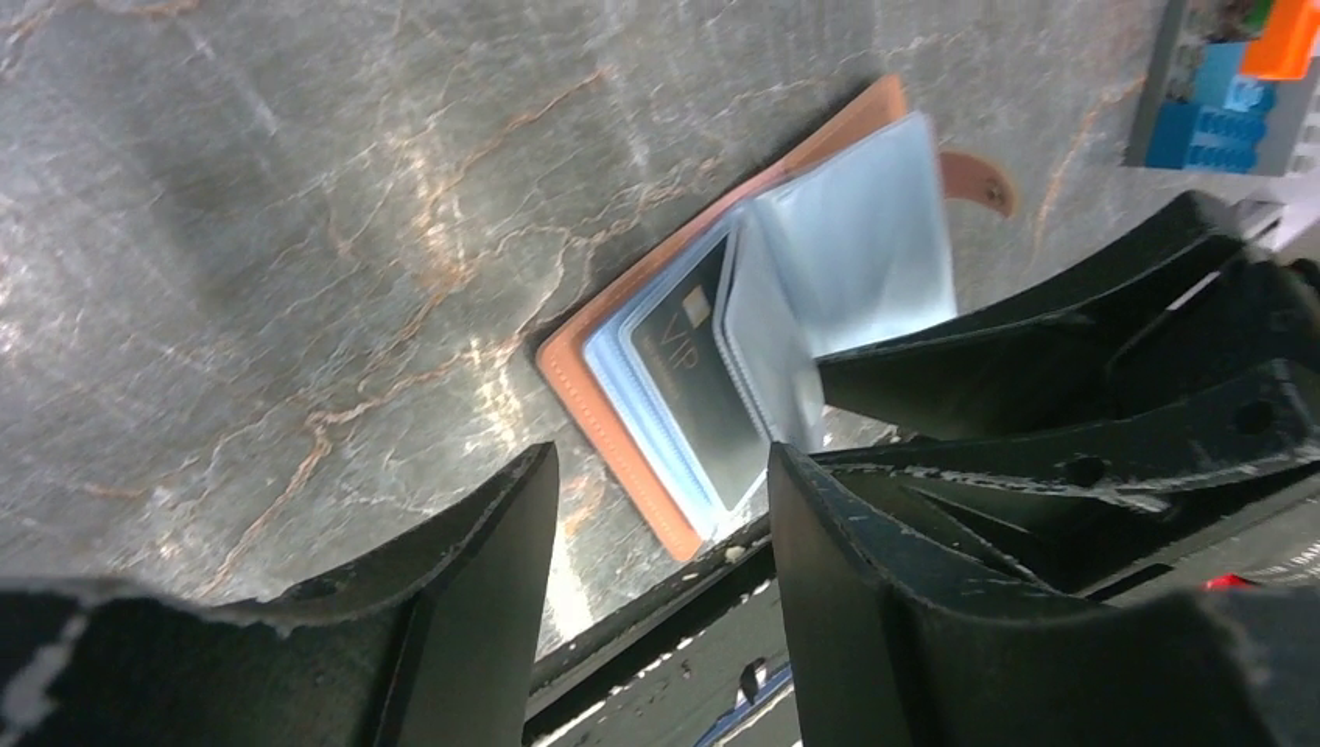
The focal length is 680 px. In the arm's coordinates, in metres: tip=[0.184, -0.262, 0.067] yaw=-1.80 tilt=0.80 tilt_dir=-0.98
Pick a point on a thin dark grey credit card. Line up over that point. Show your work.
Thin dark grey credit card: at (676, 346)
Where the gripper would land: (547, 387)
Error right in the picture: about 0.042 m
Error up in the picture: about 0.007 m
Picture right, in the arm's axes = (cos(yaw), sin(yaw)) = (cos(-1.80), sin(-1.80)) = (-0.227, -0.974)
Picture up, in the arm's axes = (-sin(yaw), cos(yaw)) = (0.974, -0.227)
Move = error right * picture right + error up * picture up = 0.042 * (-0.227, -0.974) + 0.007 * (0.974, -0.227) = (-0.003, -0.042) m
Goal = tip + move = (0.184, -0.262) + (-0.003, -0.042) = (0.181, -0.304) m
Distance to move = sqrt((-0.003)^2 + (-0.042)^2) = 0.042 m
Lined up before moving (within 0.02 m)? 0.042 >= 0.02, so no
